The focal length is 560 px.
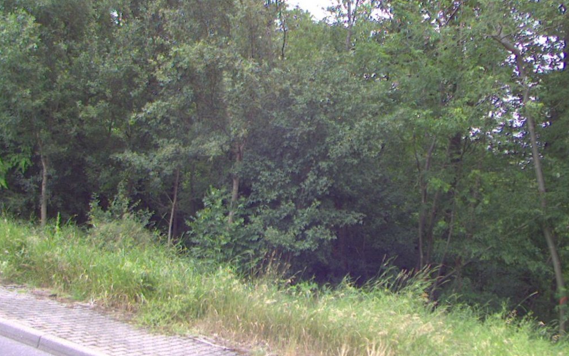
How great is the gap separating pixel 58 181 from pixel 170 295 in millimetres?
10721

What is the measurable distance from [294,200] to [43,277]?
5.69m

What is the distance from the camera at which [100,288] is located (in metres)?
7.25

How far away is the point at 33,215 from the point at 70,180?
64.2 inches

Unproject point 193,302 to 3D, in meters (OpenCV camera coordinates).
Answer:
(-1.07, 1.40, 6.49)

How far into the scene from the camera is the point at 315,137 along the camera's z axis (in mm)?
11599

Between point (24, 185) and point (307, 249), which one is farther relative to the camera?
point (24, 185)

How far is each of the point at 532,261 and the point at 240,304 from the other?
779cm

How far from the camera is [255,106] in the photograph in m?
10.9

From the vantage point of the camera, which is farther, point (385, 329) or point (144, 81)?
point (144, 81)

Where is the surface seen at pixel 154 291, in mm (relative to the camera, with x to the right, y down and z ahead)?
(-1663, 1394, 7089)

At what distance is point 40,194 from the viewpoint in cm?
1613

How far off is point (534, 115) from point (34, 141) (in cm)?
1254

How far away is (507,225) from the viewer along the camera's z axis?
1171 centimetres

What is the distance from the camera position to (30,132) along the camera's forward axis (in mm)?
14947

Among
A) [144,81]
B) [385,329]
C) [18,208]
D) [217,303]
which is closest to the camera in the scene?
[385,329]

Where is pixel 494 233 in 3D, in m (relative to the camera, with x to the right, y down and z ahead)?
(4.32, 1.12, 11.69)

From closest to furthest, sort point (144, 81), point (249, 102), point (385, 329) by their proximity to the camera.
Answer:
point (385, 329) < point (249, 102) < point (144, 81)

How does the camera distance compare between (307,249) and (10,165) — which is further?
(10,165)

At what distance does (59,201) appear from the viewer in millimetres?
15755

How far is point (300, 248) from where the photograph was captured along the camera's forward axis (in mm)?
10800

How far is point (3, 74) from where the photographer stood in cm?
1412

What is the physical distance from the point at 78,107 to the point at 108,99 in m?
0.87
